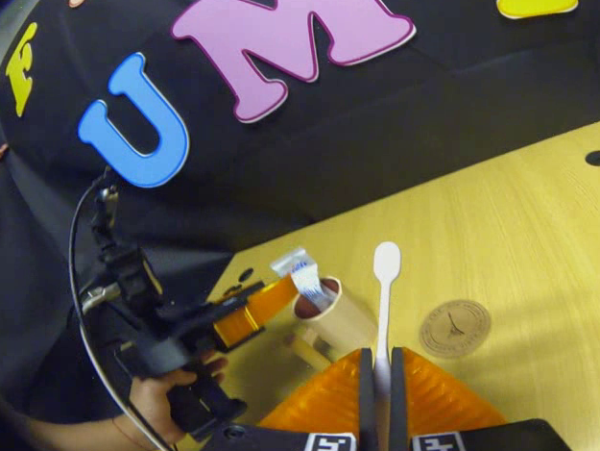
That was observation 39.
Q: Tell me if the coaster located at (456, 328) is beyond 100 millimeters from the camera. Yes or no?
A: Yes
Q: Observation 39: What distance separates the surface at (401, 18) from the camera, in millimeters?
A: 366 millimeters
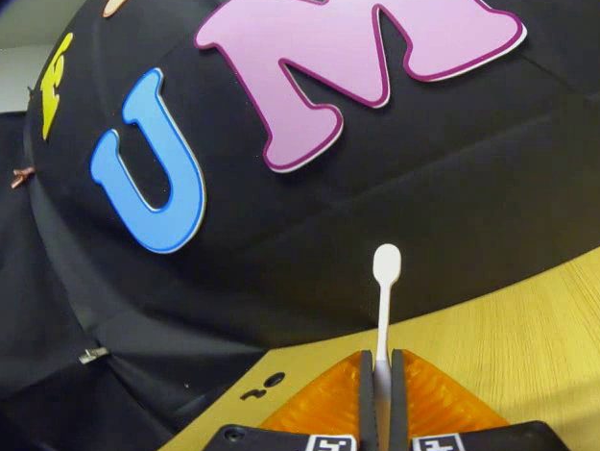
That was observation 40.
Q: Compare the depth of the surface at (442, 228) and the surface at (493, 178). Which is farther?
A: The surface at (442, 228)
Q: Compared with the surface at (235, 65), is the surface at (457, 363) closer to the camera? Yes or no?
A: Yes
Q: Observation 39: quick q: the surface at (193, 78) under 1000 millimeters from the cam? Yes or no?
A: Yes
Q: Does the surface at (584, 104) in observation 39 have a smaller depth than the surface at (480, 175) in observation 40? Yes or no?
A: No
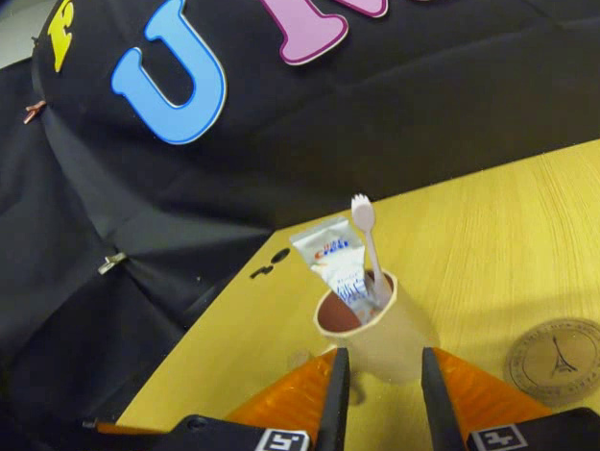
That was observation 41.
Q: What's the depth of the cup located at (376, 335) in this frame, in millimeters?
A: 197 millimeters
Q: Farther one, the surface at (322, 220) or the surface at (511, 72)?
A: The surface at (322, 220)
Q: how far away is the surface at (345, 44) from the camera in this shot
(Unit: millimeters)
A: 370 millimeters
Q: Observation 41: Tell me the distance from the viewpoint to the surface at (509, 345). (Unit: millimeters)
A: 194 millimeters
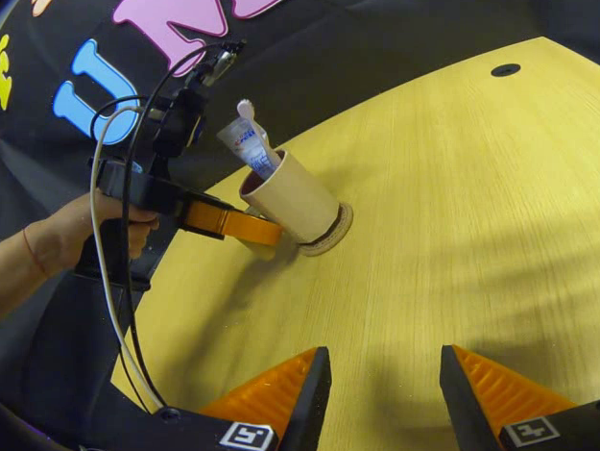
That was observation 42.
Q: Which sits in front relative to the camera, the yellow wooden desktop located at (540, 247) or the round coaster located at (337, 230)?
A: The yellow wooden desktop
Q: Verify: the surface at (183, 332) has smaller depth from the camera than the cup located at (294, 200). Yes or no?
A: No
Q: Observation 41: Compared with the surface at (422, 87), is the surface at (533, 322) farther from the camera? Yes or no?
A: No
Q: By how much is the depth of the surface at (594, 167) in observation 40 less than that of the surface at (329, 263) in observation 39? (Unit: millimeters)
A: 357 millimeters
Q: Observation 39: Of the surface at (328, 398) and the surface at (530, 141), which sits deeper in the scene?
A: The surface at (530, 141)
